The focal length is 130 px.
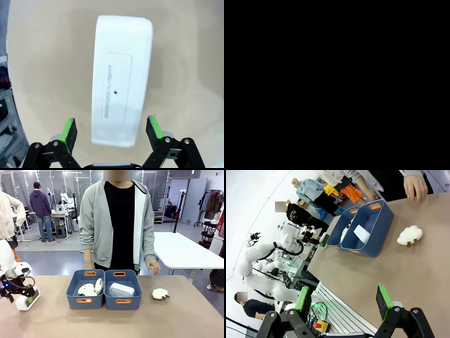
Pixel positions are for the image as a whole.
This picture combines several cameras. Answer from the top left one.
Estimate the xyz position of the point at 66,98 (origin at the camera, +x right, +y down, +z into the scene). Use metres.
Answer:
(-0.071, 0.020, 0.189)

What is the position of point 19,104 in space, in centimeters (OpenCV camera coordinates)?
(-17.1, 3.4, 19.0)

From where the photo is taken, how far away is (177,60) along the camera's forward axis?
0.570ft

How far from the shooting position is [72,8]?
15.2cm

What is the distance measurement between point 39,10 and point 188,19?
23.2cm

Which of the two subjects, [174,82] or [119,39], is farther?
[174,82]

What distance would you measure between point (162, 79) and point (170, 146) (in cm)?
11.5

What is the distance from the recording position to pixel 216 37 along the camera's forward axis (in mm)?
160

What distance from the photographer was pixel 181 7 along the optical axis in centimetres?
15.0

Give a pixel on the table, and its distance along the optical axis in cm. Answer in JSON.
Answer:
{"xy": [189, 53], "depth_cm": 17.0}

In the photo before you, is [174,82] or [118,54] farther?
[174,82]

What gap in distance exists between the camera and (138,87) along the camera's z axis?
0.362 ft

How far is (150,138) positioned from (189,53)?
143 millimetres

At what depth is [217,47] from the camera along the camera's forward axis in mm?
166

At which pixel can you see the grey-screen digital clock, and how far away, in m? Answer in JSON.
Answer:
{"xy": [120, 69], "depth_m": 0.106}

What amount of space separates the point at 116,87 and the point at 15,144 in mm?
1599

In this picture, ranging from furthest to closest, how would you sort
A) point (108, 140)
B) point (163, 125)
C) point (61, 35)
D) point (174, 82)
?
point (163, 125)
point (174, 82)
point (61, 35)
point (108, 140)

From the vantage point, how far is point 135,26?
0.098 meters

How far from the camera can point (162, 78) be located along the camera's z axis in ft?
0.595
